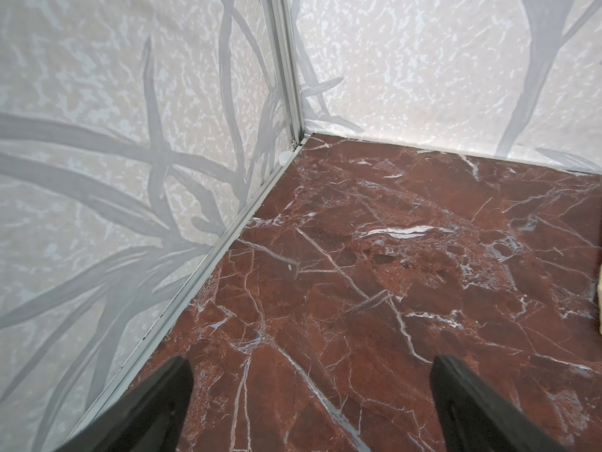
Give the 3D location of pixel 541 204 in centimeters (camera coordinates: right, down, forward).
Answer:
(32.9, -2.8, 33.2)

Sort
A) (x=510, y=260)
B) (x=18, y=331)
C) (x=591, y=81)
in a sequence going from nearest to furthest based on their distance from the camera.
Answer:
(x=18, y=331) → (x=510, y=260) → (x=591, y=81)

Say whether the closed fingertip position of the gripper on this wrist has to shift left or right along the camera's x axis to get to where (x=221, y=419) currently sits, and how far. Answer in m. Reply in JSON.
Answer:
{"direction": "left", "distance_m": 0.078}

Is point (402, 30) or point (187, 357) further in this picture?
point (402, 30)

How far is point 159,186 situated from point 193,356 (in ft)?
0.64

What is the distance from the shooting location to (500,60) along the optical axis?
346mm

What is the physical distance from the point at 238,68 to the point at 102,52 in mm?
191

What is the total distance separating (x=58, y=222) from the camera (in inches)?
9.73

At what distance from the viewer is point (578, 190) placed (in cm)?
33.7

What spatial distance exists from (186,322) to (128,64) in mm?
269

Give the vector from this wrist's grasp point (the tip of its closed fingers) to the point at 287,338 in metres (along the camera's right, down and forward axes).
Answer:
(-0.018, 0.065, 0.181)

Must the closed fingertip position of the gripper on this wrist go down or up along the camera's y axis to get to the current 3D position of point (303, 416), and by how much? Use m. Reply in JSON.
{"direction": "down", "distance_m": 0.113}

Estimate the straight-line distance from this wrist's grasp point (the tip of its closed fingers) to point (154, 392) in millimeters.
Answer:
51

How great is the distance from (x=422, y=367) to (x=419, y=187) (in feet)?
0.80

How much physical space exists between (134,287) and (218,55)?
0.31 meters

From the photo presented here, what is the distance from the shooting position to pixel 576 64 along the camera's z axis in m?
0.32

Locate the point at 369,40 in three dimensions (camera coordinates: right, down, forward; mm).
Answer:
(110, -279, 400)

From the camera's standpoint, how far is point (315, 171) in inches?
17.44

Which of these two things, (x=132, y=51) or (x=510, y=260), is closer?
(x=132, y=51)

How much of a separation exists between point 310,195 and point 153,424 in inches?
13.81

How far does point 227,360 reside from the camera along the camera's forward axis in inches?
10.72

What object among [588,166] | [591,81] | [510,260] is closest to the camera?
[510,260]

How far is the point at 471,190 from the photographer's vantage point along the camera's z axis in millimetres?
366

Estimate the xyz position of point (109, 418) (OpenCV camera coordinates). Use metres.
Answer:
(-0.049, 0.046, 0.067)

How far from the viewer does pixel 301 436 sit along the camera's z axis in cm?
22.3

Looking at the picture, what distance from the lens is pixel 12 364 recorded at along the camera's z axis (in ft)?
0.79
